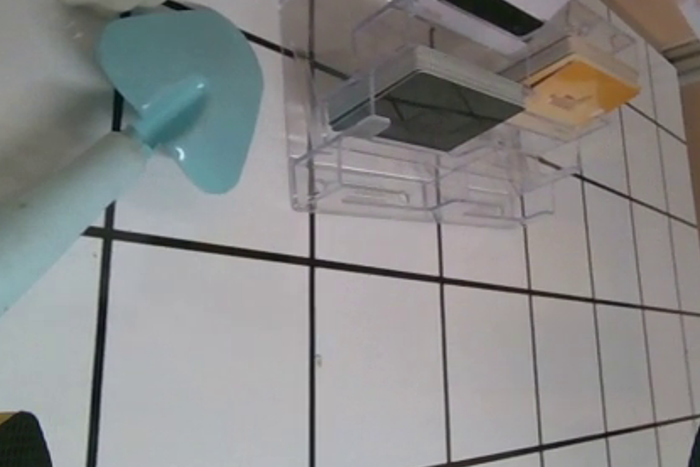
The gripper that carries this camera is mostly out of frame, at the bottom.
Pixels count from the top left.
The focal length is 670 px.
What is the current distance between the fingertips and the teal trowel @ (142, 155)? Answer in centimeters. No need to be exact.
15 centimeters.
